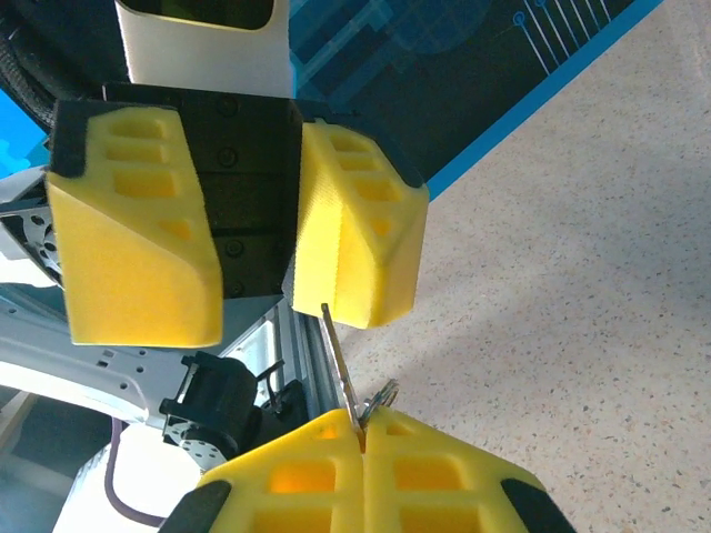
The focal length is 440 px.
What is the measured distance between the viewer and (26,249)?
23.7cm

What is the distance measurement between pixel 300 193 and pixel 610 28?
709 millimetres

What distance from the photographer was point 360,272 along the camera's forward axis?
8.9cm

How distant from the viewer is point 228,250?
0.146m

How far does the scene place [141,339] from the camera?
79 millimetres

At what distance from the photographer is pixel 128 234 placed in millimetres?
72

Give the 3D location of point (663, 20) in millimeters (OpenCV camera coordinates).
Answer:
(381, -311, 536)

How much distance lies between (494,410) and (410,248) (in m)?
0.292

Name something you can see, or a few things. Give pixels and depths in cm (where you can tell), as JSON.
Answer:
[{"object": "key", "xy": [342, 372]}, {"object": "small ring", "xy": [383, 393]}, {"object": "desk", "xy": [578, 279], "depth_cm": 37.3}]

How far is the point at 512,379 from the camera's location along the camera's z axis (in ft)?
1.159

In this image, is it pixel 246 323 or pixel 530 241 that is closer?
pixel 530 241

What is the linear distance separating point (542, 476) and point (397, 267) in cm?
27.1

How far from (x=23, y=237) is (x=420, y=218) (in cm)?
23.8

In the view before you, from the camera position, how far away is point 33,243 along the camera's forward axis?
234 mm

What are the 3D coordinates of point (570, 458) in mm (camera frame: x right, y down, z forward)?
(142, 124, 286)

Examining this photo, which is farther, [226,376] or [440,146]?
[440,146]

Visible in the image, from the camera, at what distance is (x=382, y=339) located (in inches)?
19.65

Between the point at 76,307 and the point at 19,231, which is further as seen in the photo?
the point at 19,231
